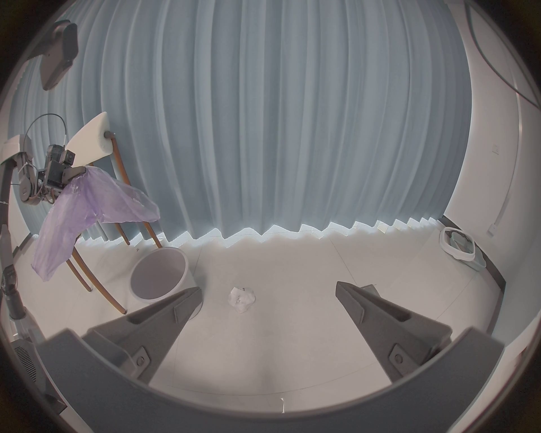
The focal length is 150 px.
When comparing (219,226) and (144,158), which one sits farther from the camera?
(219,226)

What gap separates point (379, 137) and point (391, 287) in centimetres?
76.0

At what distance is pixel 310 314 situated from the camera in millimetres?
496

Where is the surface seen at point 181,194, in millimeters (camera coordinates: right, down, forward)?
(-434, -106, 652)

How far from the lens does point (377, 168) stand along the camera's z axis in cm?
69.6

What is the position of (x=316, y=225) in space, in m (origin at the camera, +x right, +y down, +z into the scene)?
(0.292, 0.054, 0.878)

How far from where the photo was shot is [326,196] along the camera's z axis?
2.570 ft

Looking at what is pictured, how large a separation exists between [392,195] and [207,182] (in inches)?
44.91

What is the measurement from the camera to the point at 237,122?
594 mm

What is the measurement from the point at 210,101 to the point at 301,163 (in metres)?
0.470

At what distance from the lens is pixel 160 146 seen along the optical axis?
580 mm

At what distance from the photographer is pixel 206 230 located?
2.802ft

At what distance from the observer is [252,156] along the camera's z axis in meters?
0.656

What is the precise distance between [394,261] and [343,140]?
723 mm

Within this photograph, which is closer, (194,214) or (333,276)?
(333,276)

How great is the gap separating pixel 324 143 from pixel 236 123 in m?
0.423

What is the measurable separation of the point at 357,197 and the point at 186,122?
3.247 feet

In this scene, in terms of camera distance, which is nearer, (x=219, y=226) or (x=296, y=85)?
(x=296, y=85)

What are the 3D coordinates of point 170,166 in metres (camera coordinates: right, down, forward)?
(-0.451, -0.229, 0.575)

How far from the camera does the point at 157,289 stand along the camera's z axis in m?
0.471

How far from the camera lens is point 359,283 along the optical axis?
587 millimetres
